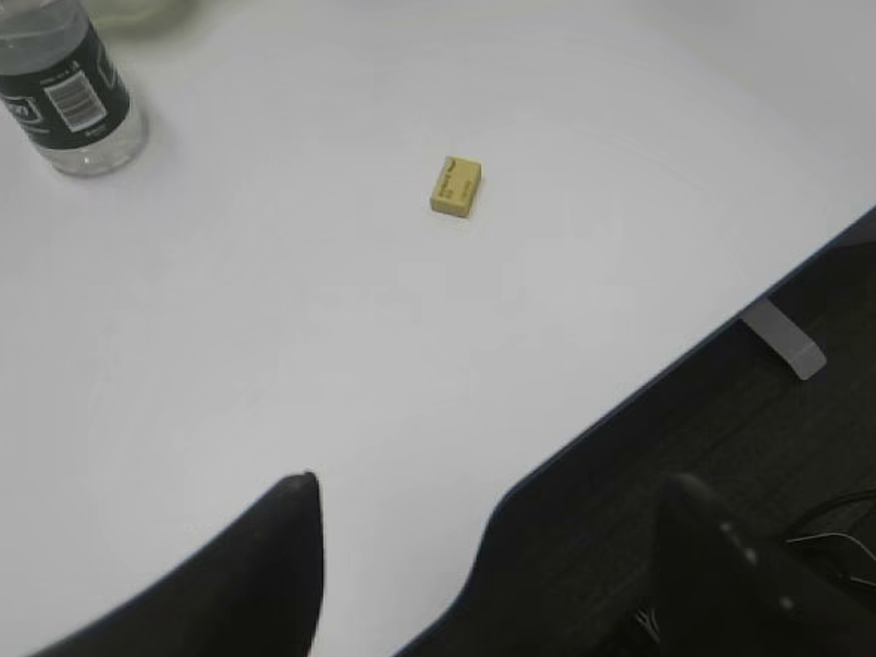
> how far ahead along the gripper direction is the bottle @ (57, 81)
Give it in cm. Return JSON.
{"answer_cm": 26.3}
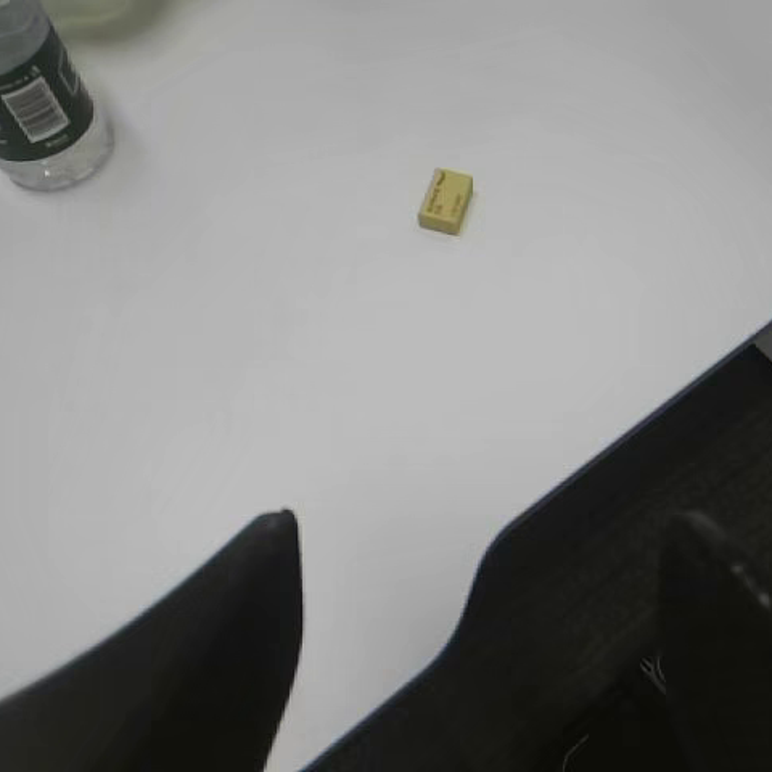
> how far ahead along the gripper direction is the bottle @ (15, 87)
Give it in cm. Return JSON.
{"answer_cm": 26.4}
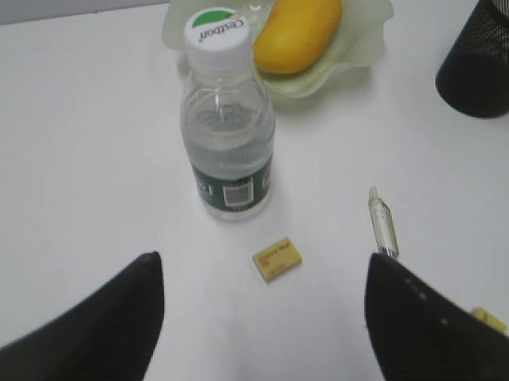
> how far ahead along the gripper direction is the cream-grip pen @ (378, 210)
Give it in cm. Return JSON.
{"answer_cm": 17.7}
